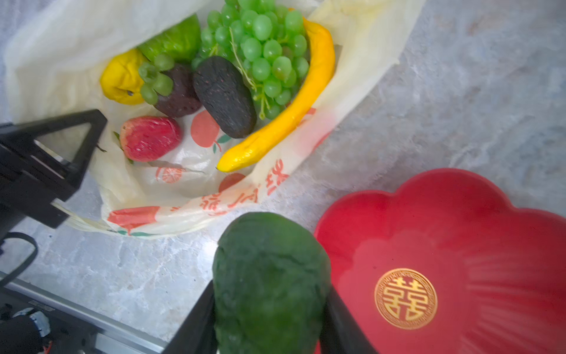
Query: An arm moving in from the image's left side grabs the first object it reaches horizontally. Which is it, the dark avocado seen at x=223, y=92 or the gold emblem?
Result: the dark avocado
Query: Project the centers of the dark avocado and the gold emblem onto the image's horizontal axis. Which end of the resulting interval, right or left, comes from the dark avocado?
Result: left
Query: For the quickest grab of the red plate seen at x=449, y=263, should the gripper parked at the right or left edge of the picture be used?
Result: right
